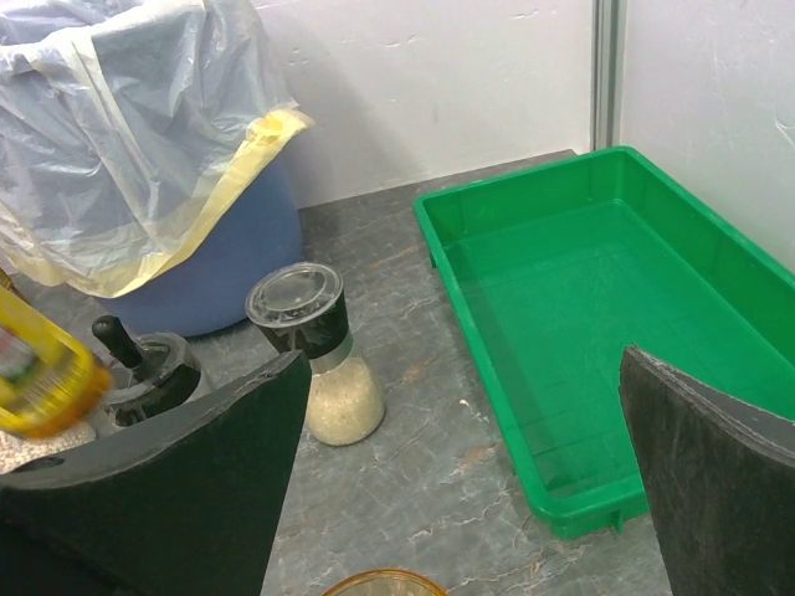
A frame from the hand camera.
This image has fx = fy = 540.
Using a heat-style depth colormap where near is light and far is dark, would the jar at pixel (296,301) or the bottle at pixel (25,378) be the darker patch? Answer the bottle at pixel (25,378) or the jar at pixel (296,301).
the jar
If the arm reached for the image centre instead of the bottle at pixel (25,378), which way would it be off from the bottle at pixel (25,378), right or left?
right
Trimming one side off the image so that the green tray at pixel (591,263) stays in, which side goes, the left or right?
left
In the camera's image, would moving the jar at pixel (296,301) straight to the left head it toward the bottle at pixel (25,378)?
yes
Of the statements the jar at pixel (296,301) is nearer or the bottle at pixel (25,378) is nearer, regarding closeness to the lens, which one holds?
the bottle is nearer
